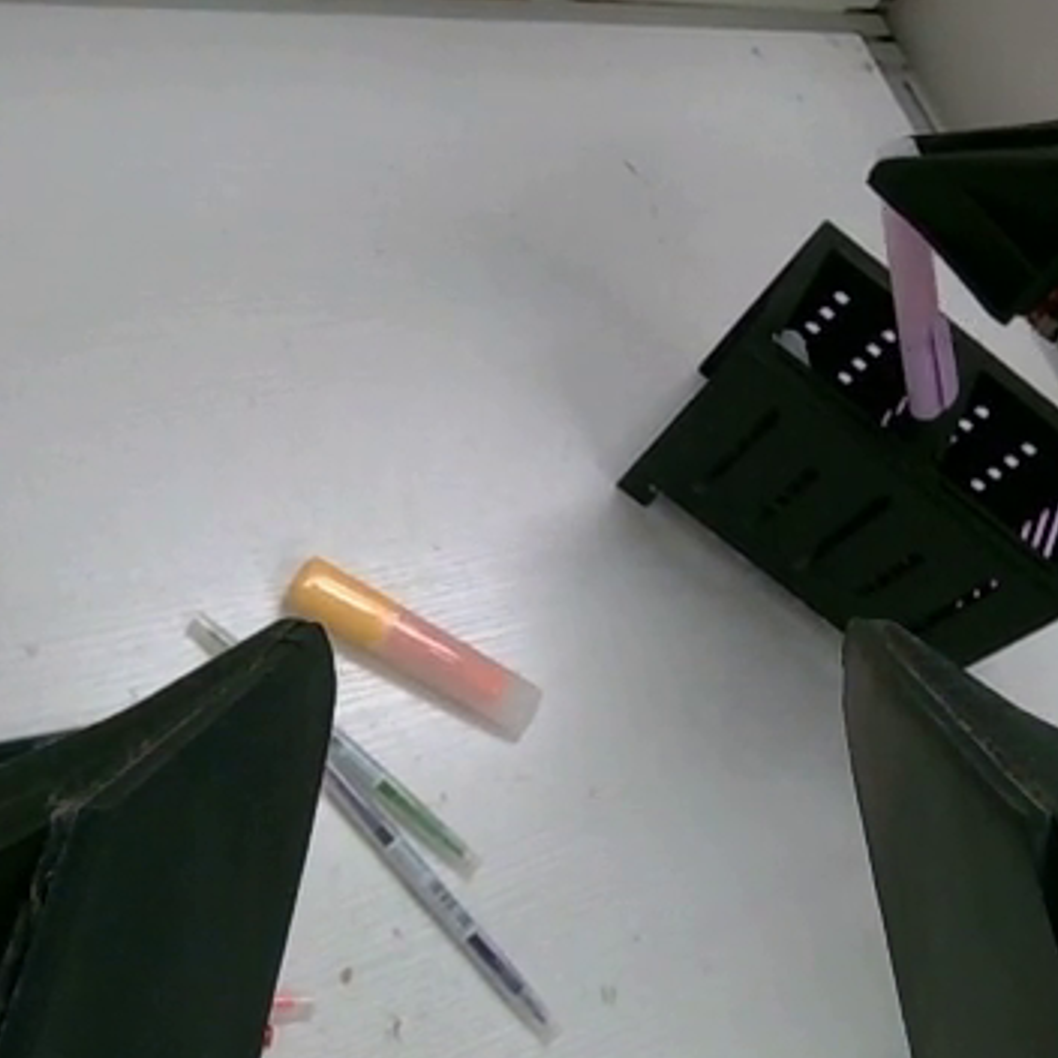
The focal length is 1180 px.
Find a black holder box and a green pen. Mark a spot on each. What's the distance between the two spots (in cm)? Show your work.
Black holder box: at (945, 527), depth ~ 51.0 cm
Green pen: at (365, 773), depth ~ 47.3 cm
Offset across the image ~ 26.3 cm
Depth offset = 51.0 - 47.3 = 3.7 cm
Total distance = sqrt(offset across the image**2 + depth offset**2) = sqrt(26.3**2 + 3.7**2) = 26.6 cm
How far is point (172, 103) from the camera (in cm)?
58.5
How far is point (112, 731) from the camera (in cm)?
10.4
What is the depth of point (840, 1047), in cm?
51.2
